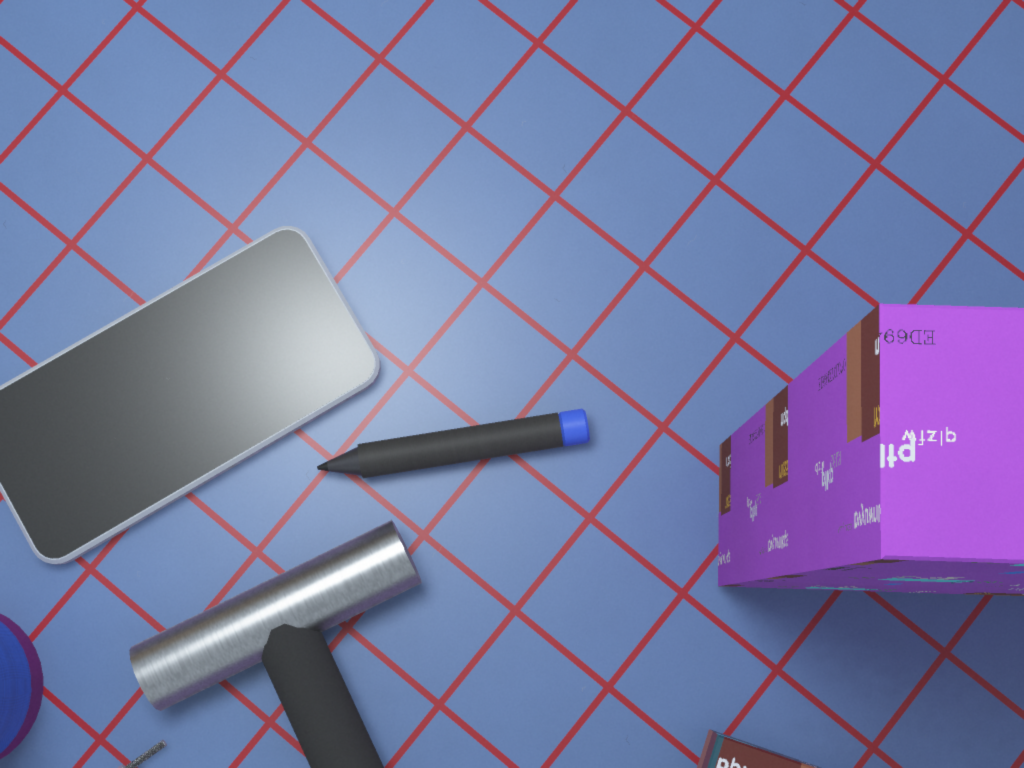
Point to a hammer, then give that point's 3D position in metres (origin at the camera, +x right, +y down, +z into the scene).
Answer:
[287,643], at (-0.084, 0.097, 0.566)

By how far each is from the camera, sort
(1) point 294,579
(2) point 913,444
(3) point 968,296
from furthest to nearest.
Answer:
(3) point 968,296
(1) point 294,579
(2) point 913,444

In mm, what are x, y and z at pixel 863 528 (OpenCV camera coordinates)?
(79, 32, 340)

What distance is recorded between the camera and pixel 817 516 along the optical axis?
395 mm

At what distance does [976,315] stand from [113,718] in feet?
1.282

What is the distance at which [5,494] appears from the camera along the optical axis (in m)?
0.593

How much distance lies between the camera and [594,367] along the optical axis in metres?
0.607

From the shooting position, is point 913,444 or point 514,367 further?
point 514,367

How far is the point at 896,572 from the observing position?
394mm

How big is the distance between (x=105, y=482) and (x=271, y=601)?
0.279 ft

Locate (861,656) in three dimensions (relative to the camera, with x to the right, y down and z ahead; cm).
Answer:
(13.6, 10.6, 58.9)

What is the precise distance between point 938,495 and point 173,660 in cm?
33.4

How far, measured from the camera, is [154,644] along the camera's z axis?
57.0 cm

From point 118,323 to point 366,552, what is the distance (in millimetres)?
138

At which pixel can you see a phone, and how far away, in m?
(177,394), 0.599 m

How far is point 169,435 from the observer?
596 millimetres

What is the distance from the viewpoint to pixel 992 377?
12.91 inches

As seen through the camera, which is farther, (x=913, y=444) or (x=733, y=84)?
(x=733, y=84)

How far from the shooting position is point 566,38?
24.75 inches
